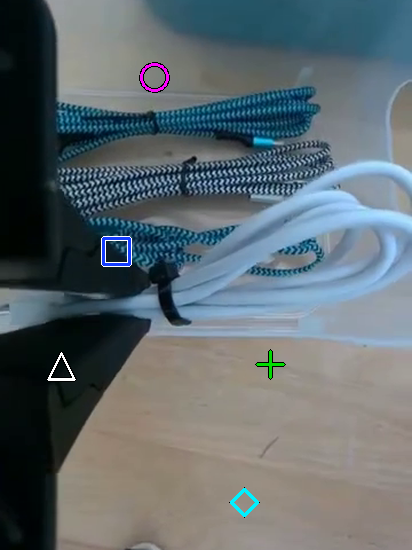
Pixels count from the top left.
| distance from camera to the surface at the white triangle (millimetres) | 62 |
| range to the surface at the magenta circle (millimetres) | 202 |
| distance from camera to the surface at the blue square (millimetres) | 82 |
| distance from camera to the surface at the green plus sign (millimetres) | 187 |
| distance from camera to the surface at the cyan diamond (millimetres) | 177 |
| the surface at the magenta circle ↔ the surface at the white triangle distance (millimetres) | 188 |
